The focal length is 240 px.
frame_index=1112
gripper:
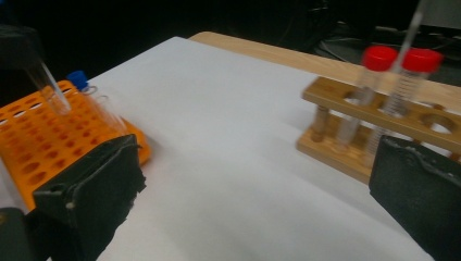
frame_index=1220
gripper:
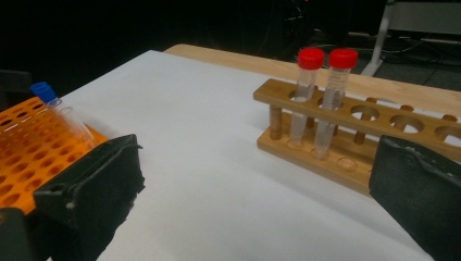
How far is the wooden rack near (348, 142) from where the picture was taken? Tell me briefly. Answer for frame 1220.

Its depth is about 27.3 cm.

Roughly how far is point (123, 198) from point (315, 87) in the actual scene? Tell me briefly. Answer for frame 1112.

Roughly 20.7 cm in a straight line.

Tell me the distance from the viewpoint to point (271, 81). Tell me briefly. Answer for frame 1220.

Estimated at 26.3 cm.

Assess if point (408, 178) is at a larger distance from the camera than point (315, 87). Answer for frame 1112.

No.

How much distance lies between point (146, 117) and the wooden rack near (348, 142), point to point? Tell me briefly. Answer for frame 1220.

Around 30.6 cm.

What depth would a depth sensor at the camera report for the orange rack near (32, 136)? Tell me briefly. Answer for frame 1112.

The orange rack near (32, 136) sits about 29.8 cm away.

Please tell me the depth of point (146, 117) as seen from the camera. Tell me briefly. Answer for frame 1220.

The depth is 39.6 cm.

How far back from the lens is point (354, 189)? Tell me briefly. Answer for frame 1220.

Somewhere near 24.0 cm.

